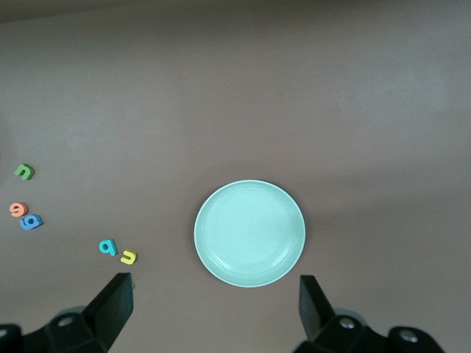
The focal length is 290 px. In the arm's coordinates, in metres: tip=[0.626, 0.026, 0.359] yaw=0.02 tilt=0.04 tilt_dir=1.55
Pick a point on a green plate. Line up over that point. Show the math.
Green plate: at (249, 232)
Where the gripper would land: (229, 194)
Gap right in the picture ≈ 0.036 m
Gap up in the picture ≈ -0.072 m
Picture right, in the arm's axes = (cos(yaw), sin(yaw)) = (cos(0.02), sin(0.02)) = (1.000, 0.020)
Picture up, in the arm's axes = (-sin(yaw), cos(yaw)) = (-0.020, 1.000)
Move = gap right · picture right + gap up · picture up = 0.036 · (1.000, 0.020) + (-0.072) · (-0.020, 1.000) = (0.037, -0.071) m
Target = tip + move = (0.626, 0.026) + (0.037, -0.071) = (0.663, -0.045) m
Distance to move = √(0.037² + (-0.071)²) = 0.080 m
Lined up already (within 0.02 m)? 0.080 ≥ 0.02, so no
